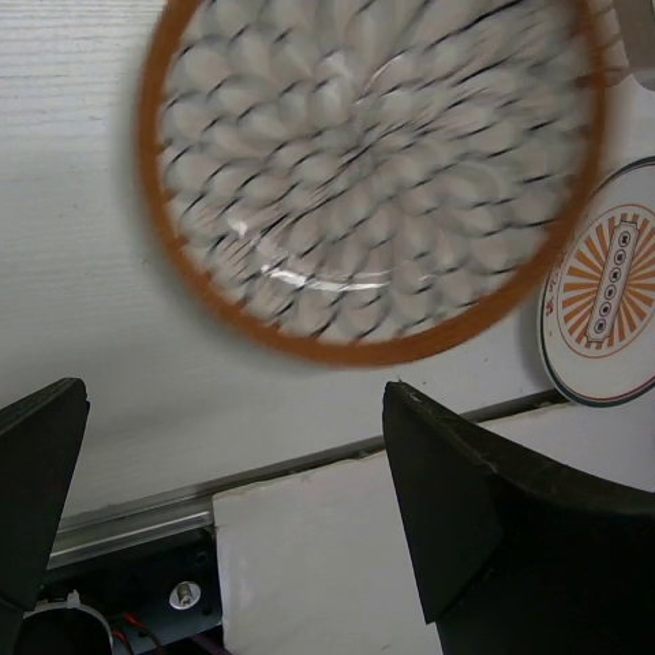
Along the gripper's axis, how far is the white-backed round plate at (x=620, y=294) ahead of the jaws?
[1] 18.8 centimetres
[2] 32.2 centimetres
[1] 18.8 centimetres
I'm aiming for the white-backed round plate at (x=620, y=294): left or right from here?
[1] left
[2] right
[2] right
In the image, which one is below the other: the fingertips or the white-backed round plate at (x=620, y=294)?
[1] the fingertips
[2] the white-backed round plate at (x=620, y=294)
[1] the fingertips
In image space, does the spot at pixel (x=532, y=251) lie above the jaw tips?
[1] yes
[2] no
[1] yes
